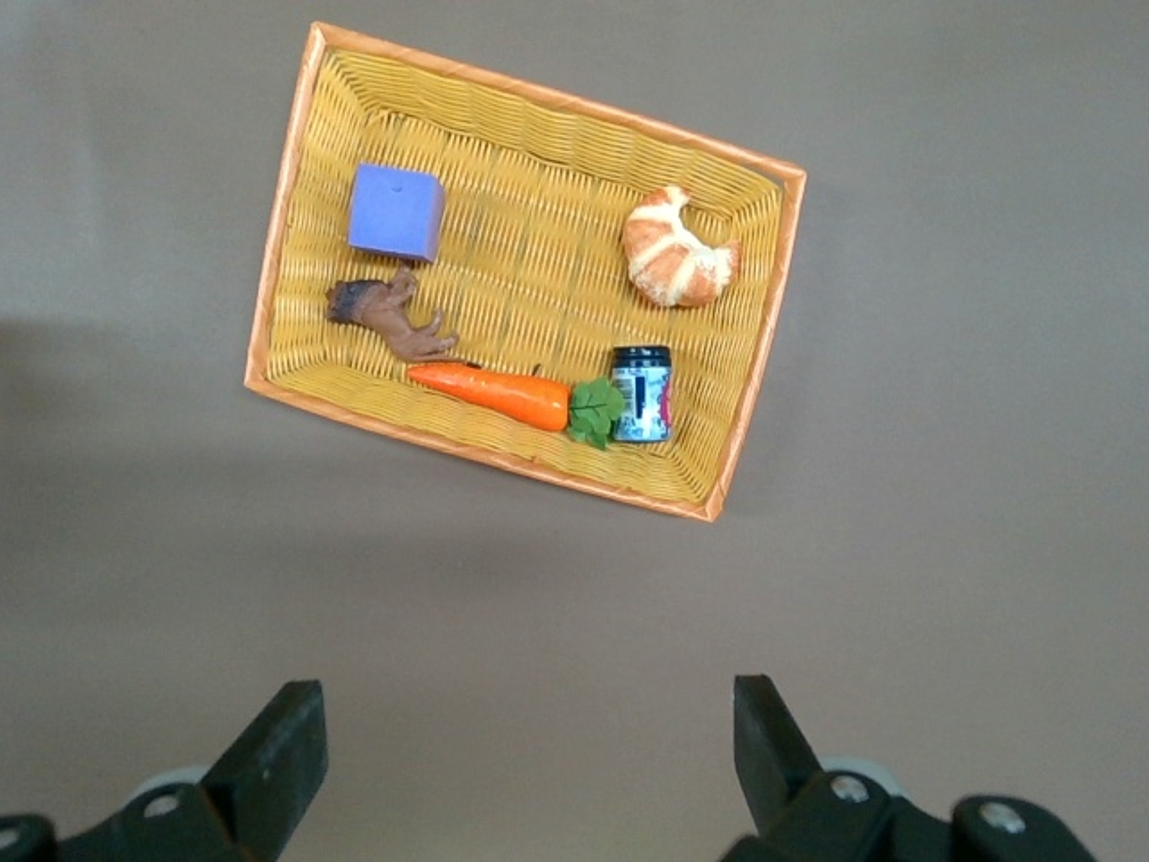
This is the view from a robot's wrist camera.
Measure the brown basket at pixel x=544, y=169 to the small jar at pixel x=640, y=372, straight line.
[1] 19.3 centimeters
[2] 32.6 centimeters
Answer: [1]
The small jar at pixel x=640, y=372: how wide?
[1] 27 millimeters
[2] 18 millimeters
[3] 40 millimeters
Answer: [3]
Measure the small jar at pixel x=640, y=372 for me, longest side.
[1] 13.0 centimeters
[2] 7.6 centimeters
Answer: [2]
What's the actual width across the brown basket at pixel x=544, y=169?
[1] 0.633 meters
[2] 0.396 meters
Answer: [2]
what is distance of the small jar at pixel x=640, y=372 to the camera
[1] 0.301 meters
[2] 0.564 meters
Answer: [2]
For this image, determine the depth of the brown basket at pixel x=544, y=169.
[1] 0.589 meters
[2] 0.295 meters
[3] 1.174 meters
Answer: [1]
